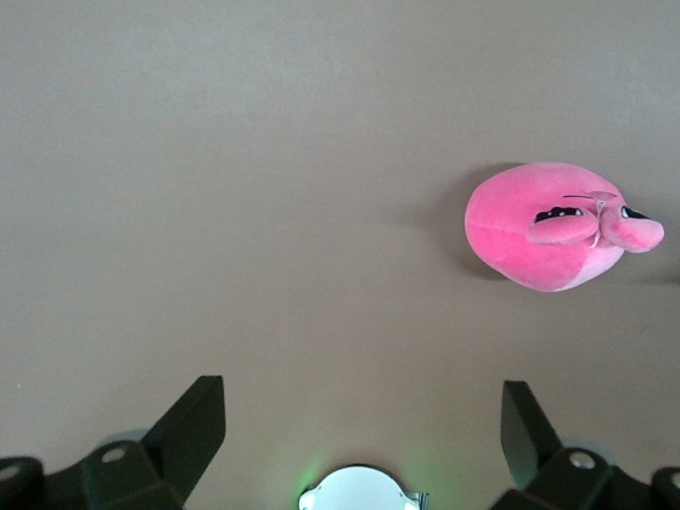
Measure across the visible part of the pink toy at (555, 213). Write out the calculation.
True size: about 13.9 cm
Edges: (530, 163), (588, 279)
Apparent size = sqrt((588 - 530)^2 + (279 - 163)^2) = 130 px
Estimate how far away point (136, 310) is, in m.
0.65
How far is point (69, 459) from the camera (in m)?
0.71
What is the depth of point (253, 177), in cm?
60.3
